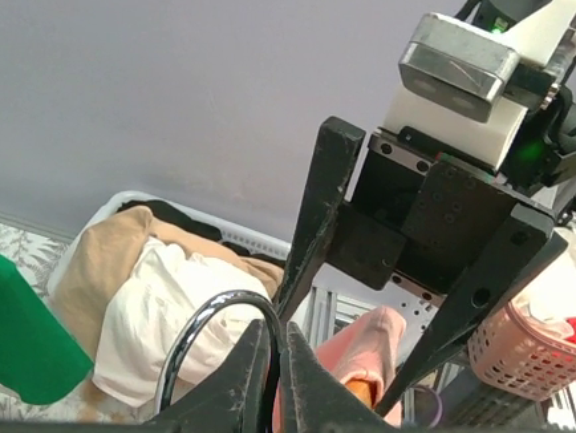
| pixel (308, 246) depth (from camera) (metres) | 0.267 |
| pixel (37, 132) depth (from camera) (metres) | 0.825 |
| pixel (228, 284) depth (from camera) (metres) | 0.699 |
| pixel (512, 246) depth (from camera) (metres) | 0.231 |
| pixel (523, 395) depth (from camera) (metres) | 0.897 |
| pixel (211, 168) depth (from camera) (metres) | 0.829 |
